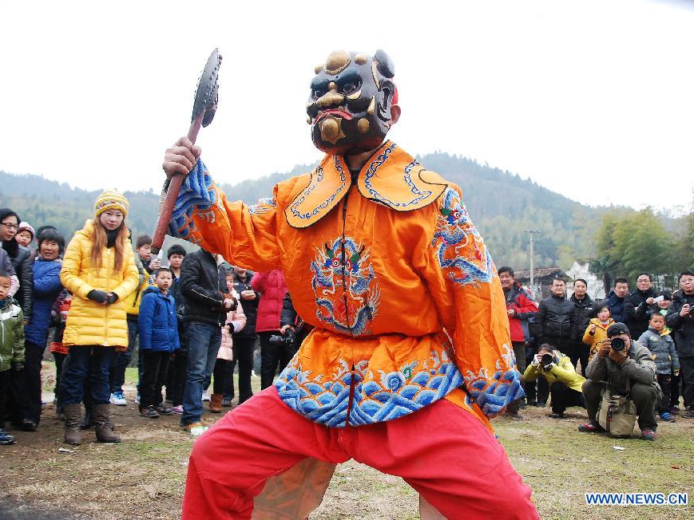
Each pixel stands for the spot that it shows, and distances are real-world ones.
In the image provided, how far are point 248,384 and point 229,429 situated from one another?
494 cm

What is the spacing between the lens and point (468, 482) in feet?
7.08

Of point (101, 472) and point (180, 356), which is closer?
point (101, 472)

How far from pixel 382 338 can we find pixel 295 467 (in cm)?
70

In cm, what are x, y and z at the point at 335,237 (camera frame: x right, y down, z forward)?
(-5, -9, 256)

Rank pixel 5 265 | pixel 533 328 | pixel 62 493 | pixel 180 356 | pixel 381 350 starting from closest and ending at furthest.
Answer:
pixel 381 350, pixel 62 493, pixel 5 265, pixel 180 356, pixel 533 328

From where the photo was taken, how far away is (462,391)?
2.46 m

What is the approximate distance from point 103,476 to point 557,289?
668cm

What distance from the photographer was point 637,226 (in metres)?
34.7

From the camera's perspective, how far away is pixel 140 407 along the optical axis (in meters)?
6.65

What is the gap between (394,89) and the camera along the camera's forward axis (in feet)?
9.23

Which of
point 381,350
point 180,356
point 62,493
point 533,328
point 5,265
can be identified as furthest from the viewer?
point 533,328

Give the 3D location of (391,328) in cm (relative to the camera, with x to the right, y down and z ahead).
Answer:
(17, 27, 248)

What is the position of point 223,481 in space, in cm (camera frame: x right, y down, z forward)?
(-46, 82, 235)

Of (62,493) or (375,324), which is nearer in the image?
(375,324)

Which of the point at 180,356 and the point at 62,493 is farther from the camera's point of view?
the point at 180,356

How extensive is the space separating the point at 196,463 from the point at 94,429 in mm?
3640

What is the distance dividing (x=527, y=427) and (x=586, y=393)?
0.73 metres

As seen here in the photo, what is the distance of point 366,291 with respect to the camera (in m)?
2.46

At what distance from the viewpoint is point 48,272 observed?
5.87 metres

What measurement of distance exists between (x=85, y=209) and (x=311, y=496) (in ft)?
276

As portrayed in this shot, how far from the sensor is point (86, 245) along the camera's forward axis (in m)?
5.31

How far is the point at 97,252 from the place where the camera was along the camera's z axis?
209 inches
